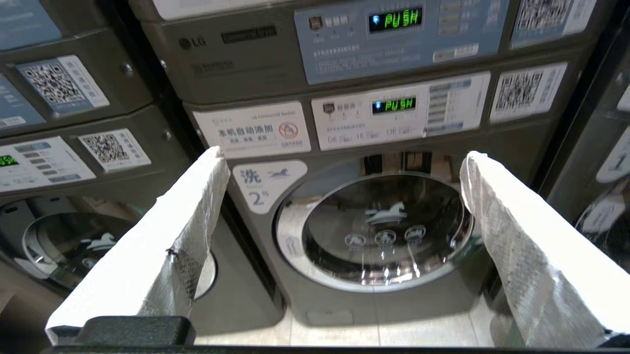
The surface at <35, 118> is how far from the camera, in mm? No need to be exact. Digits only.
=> 535
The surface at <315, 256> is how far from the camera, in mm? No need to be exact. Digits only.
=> 843
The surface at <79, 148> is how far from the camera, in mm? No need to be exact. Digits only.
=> 587
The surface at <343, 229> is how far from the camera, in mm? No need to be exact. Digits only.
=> 788
